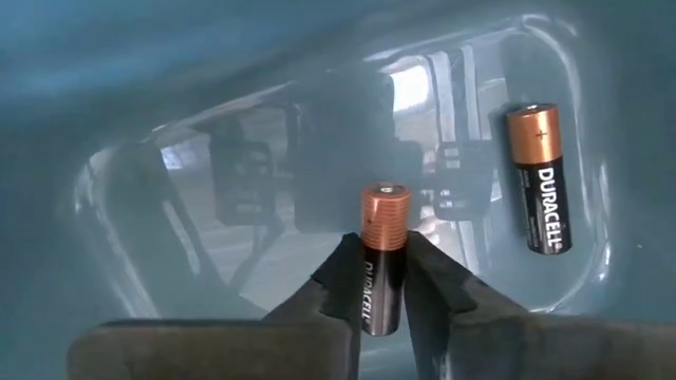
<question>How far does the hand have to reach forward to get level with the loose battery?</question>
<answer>0.5 centimeters.</answer>
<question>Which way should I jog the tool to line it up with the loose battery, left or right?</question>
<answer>Right.</answer>
